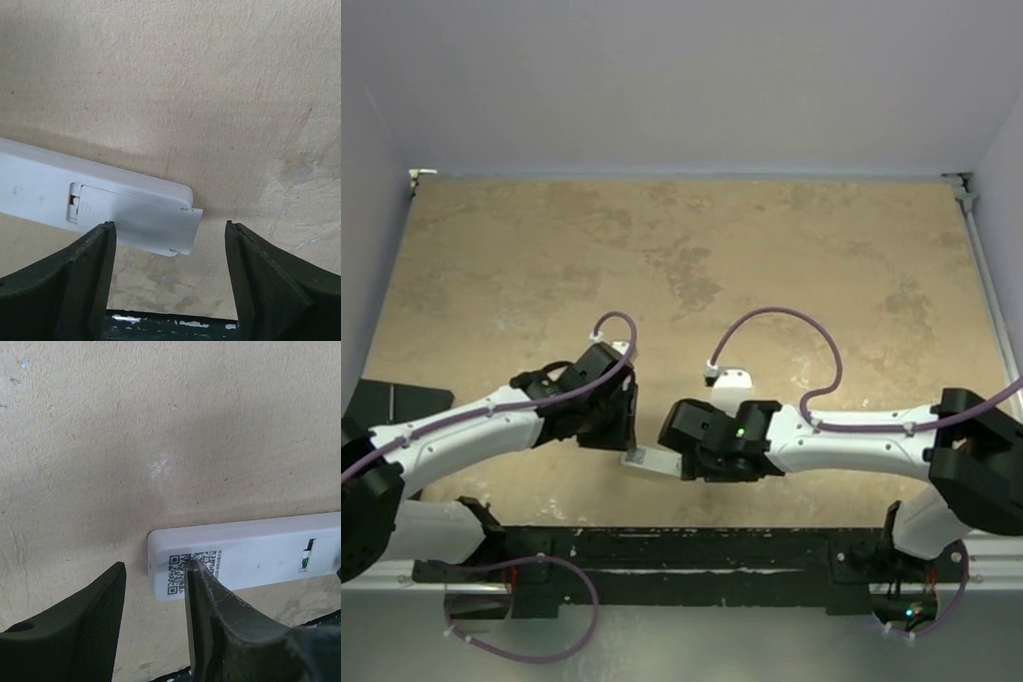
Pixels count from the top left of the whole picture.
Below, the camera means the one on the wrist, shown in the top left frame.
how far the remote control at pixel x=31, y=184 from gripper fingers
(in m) 0.074 meters away.
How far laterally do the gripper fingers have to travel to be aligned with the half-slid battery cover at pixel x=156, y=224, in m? About 0.008 meters left.
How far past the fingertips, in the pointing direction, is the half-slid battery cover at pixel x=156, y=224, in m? 0.007 meters or so.
